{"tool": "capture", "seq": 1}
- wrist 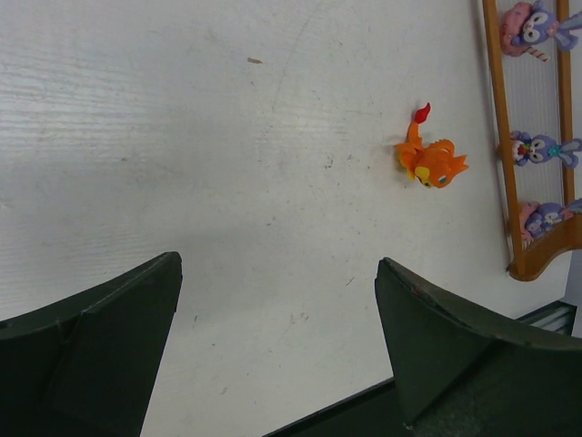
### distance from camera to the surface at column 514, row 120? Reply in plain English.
It's 49.1 cm away.

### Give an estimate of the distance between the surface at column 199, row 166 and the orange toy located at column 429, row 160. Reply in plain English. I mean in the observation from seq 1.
Roughly 22.0 cm in a straight line.

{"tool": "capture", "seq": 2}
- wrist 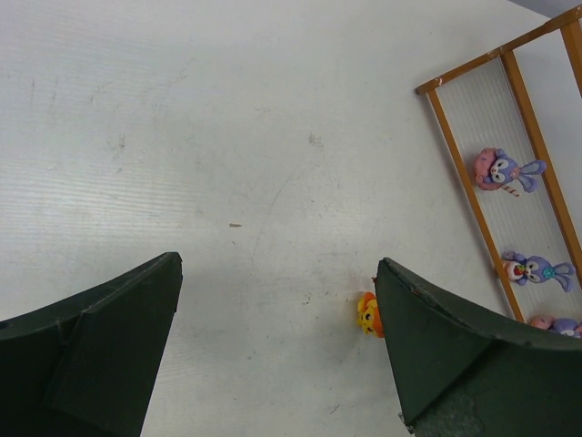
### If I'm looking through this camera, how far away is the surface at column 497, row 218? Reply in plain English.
Depth: 51.1 cm.

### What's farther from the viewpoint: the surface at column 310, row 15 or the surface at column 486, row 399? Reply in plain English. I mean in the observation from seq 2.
I think the surface at column 310, row 15.

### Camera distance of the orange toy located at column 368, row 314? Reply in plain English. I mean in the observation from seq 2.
38.2 cm or so.

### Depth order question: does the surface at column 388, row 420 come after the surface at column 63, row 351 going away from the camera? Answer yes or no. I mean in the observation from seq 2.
yes

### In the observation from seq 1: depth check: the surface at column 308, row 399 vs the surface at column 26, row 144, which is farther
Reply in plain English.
The surface at column 308, row 399 is more distant.

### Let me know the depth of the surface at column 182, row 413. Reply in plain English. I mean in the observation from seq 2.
That's 32.7 cm.

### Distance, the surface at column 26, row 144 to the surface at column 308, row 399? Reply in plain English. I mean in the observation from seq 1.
About 33.6 cm, straight-line.

